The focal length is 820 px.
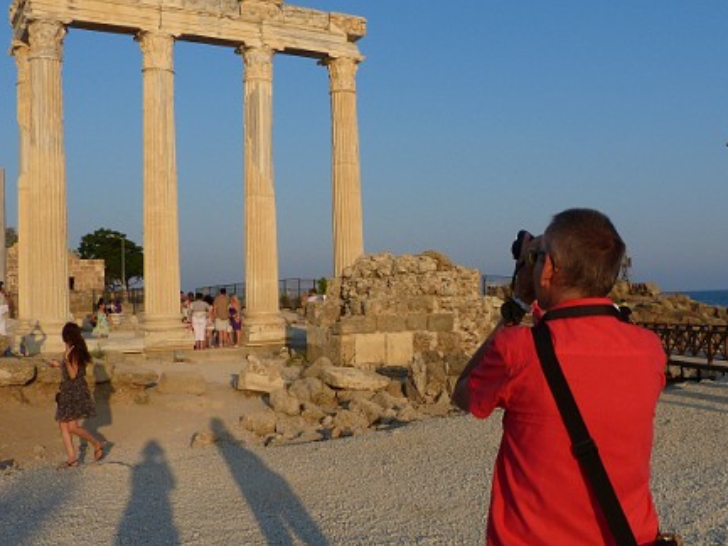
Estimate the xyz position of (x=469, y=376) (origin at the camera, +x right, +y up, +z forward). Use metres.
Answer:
(0.31, -0.31, 2.40)

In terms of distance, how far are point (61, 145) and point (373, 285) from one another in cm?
839

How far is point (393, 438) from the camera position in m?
10.2

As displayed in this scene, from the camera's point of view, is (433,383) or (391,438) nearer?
(391,438)

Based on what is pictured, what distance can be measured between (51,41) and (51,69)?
676 mm

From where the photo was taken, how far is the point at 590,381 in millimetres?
2168

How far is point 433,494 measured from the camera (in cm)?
740

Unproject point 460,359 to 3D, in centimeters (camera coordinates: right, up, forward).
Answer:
(184, -165, 1544)

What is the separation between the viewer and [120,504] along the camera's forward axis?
24.8 ft

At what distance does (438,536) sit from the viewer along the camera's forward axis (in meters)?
6.11

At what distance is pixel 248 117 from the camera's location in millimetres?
22502

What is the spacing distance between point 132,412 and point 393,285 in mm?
6202

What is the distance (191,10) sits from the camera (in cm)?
2152

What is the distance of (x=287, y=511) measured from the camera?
23.2 ft

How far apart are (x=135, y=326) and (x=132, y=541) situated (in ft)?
69.9

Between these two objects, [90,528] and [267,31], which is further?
[267,31]

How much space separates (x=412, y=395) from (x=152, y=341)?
29.2 ft

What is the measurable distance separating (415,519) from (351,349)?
9923 millimetres

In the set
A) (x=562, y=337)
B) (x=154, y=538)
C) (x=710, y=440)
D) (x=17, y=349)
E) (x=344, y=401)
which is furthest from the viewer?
(x=17, y=349)

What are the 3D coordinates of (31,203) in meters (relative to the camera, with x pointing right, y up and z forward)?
(-7.82, 1.64, 19.81)

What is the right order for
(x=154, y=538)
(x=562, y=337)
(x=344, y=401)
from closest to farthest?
(x=562, y=337) → (x=154, y=538) → (x=344, y=401)

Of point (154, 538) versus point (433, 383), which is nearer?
point (154, 538)

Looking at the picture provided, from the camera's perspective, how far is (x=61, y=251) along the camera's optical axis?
2006cm
